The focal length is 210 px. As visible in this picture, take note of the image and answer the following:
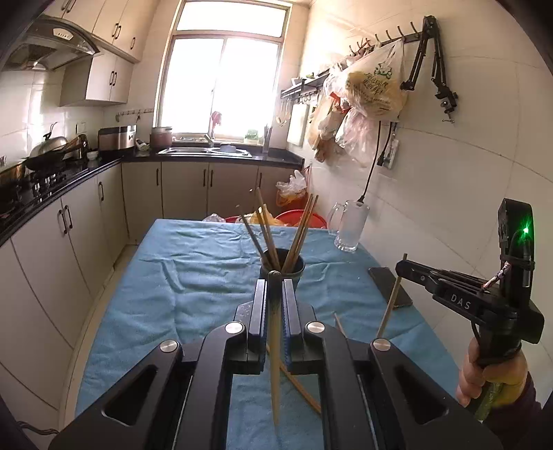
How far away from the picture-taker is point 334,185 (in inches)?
44.76

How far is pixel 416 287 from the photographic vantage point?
56.8 centimetres

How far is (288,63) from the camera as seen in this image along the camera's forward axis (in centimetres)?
160.9

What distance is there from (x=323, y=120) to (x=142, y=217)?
151.9 cm

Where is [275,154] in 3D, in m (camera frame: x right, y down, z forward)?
(0.008, -0.693, 1.848)

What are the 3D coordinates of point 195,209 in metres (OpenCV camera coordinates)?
(-0.622, -0.165, 1.584)

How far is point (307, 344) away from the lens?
0.073 m

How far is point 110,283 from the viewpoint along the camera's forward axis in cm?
115.2

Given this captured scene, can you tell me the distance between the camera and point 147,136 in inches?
64.82

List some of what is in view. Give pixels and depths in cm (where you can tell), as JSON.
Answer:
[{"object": "chopstick", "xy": [275, 363]}, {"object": "blue cloth", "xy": [194, 273], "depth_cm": 44.9}]

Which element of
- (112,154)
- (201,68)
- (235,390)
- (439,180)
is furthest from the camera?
(201,68)

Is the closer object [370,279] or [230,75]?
[370,279]

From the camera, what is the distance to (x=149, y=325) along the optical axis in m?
0.298

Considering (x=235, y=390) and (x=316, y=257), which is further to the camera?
(x=316, y=257)

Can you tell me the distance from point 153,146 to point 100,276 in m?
1.175

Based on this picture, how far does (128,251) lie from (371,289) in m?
1.808

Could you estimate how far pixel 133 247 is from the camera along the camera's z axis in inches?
61.65

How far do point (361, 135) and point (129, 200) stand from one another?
1.660 meters
